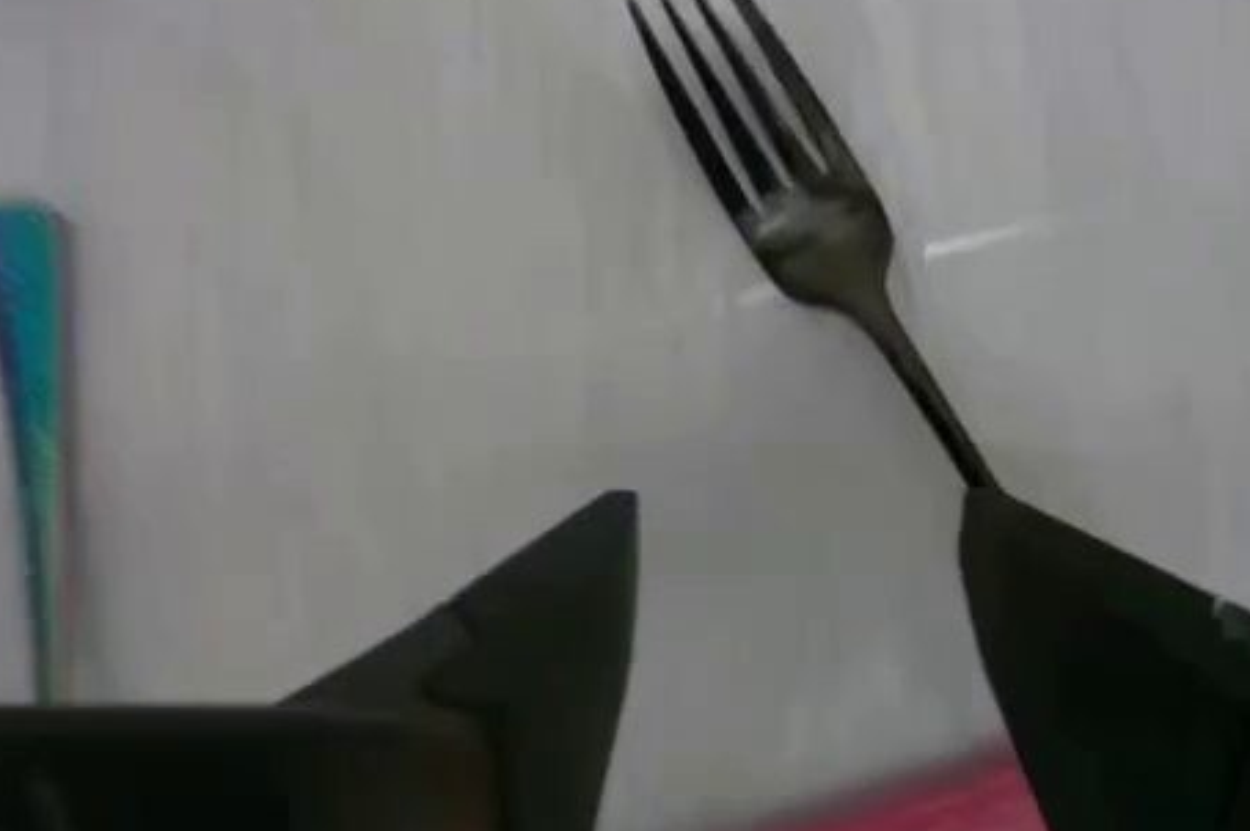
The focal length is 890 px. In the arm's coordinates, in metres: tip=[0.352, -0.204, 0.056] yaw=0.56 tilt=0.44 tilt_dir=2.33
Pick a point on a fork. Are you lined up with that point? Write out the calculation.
Fork: at (802, 204)
Spot straight below the gripper: (796, 492)
Offset right in the image ≈ 0.002 m
Offset up in the image ≈ 0.053 m
Image right, in the arm's axes = (cos(yaw), sin(yaw)) = (cos(0.56), sin(0.56)) = (0.847, 0.531)
Image up, in the arm's axes = (-sin(yaw), cos(yaw)) = (-0.531, 0.847)
Move = offset right * image right + offset up * image up = 0.002 * (0.847, 0.531) + 0.053 * (-0.531, 0.847) = (-0.026, 0.046) m
Goal = tip + move = (0.352, -0.204) + (-0.026, 0.046) = (0.326, -0.158) m
Length of the move = sqrt((-0.026)^2 + 0.046^2) = 0.053 m
Lined up (within 0.02 m)? 0.053 >= 0.02, so no
